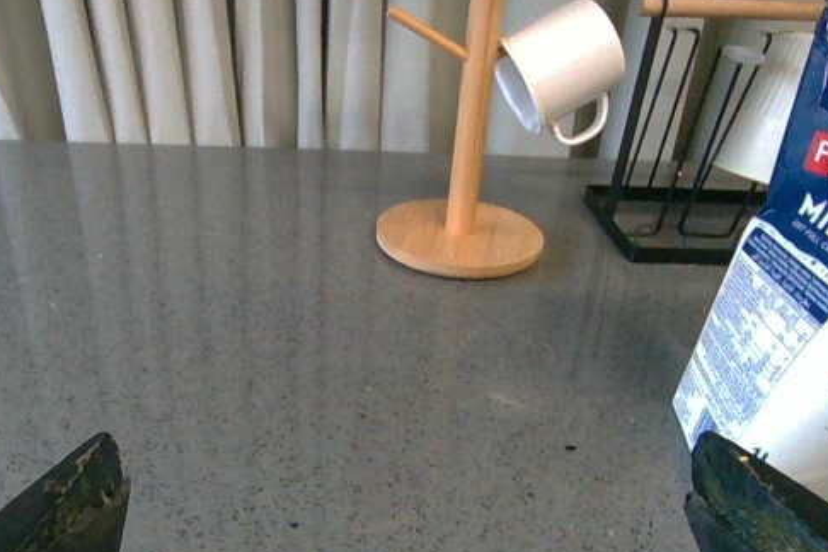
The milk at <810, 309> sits 0.256 metres from the camera.
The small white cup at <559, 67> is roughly 0.084 metres across.
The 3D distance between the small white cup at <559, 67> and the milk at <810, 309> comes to 0.239 metres.
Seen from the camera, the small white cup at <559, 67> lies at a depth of 0.436 metres.
